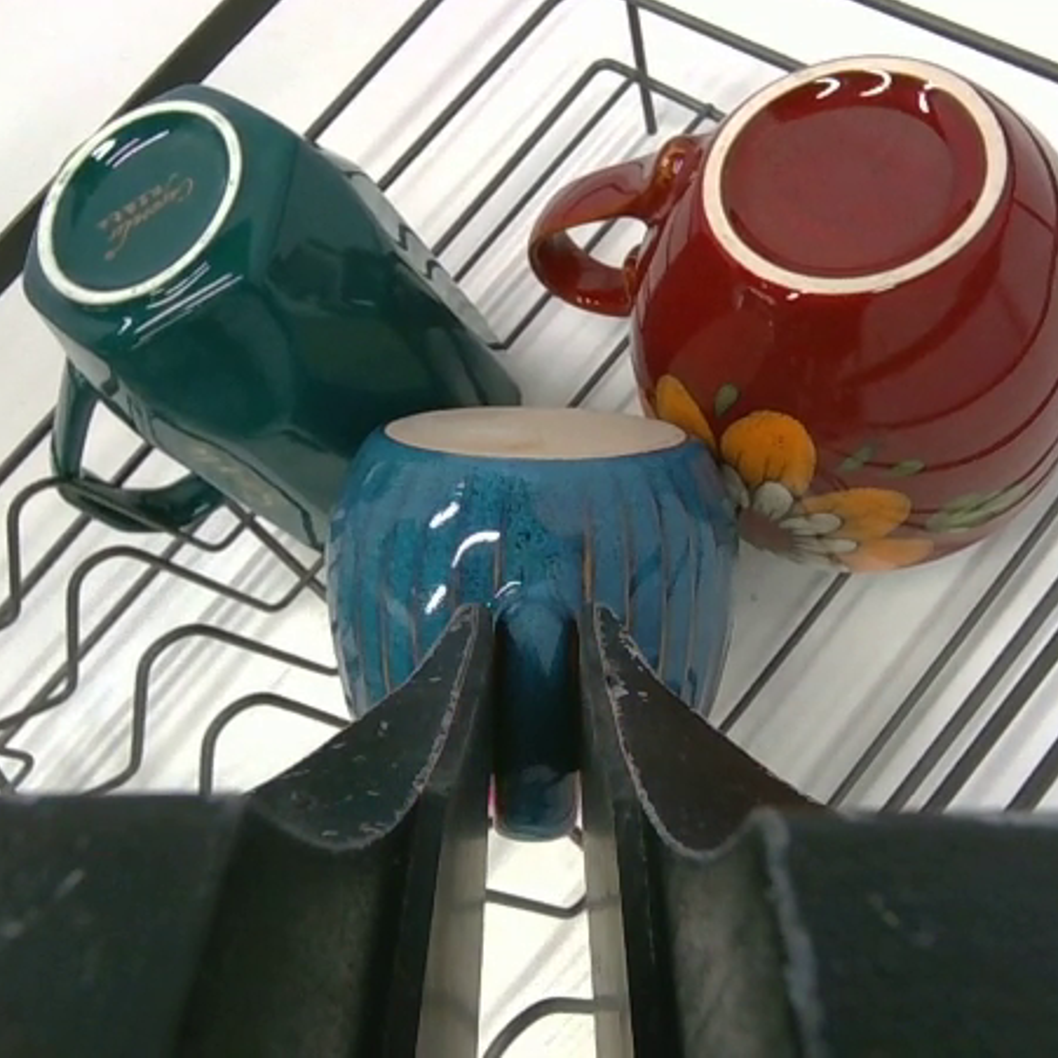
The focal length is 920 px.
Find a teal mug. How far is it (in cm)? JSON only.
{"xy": [238, 294], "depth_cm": 16.6}
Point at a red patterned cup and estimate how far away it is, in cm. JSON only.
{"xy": [862, 285], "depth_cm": 16.4}
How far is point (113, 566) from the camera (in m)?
0.31
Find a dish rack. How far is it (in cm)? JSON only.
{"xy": [1014, 611], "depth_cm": 23.6}
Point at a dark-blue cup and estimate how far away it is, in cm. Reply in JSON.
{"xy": [533, 517], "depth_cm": 15.7}
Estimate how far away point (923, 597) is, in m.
0.24
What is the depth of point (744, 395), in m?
0.18
